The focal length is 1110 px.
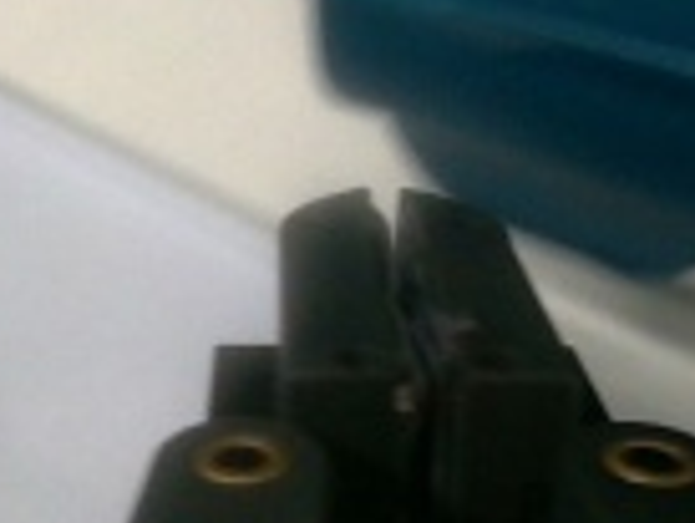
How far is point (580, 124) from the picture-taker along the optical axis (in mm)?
95

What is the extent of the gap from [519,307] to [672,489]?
19mm

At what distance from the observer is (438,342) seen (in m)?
0.081

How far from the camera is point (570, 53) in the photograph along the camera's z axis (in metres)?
0.108

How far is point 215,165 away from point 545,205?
9.9 centimetres

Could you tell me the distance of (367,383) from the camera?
7.8 cm

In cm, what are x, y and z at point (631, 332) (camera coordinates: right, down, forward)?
(3.9, 1.0, 15.8)

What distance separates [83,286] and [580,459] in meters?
0.145

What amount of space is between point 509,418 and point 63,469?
0.122 meters

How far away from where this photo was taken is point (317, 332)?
0.271 ft

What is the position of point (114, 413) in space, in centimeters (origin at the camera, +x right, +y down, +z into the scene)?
(-4.0, 2.6, 18.5)

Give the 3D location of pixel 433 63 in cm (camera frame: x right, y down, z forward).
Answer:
(0.8, -1.9, 10.6)

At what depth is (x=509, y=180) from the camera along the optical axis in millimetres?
107

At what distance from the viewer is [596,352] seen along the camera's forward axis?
0.518 feet

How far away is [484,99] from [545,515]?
37 millimetres

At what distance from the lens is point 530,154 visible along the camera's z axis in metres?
0.098

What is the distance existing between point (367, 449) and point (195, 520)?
17mm

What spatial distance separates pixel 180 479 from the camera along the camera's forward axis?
2.78 inches
